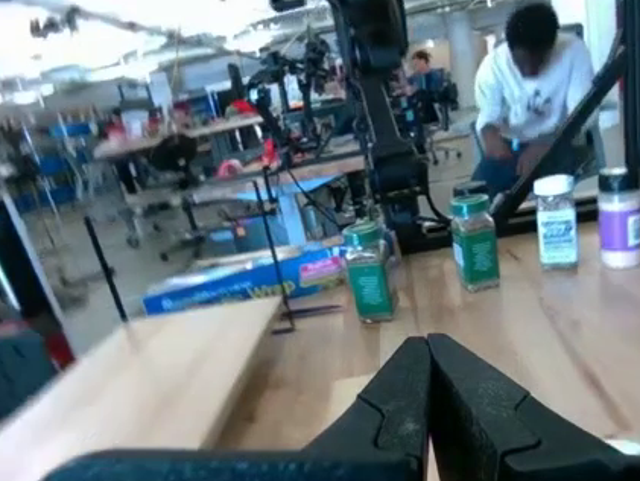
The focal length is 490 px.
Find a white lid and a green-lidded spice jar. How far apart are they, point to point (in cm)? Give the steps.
White lid: pixel (554, 184), depth: about 57.3 cm
Green-lidded spice jar: pixel (473, 226), depth: about 56.6 cm
Offset across the image: about 10.7 cm
Depth offset = 57.3 - 56.6 = 0.7 cm
Straight-line distance = sqrt(offset across the image^2 + depth offset^2) = sqrt(10.7^2 + 0.7^2) = 10.7 cm
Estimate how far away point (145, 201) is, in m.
3.821
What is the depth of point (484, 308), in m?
0.544
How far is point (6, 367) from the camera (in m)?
2.206
